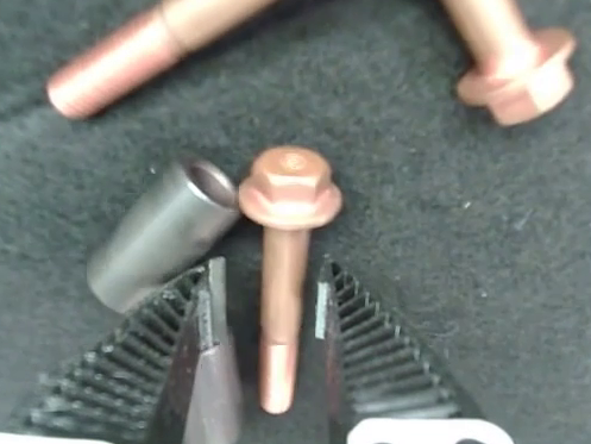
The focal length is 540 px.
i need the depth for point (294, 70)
The camera is 11.1 centimeters from point (294, 70).
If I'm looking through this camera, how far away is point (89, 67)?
I'd say 10.4 centimeters.
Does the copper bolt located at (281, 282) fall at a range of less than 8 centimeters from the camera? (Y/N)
N
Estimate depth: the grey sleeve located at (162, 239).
Maybe 11.5 centimeters.
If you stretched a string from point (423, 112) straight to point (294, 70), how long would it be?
~2.9 centimeters
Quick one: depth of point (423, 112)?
The camera is 11.6 centimeters from point (423, 112).
